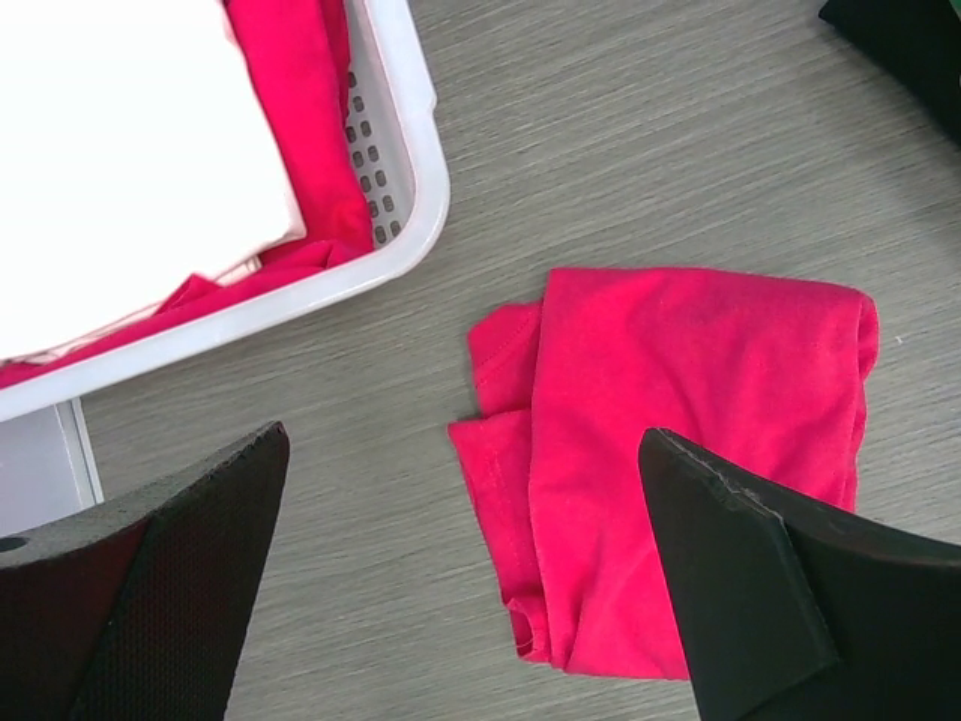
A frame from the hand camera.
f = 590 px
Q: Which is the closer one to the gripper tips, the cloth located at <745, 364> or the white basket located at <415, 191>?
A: white basket
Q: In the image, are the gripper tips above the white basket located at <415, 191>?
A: no
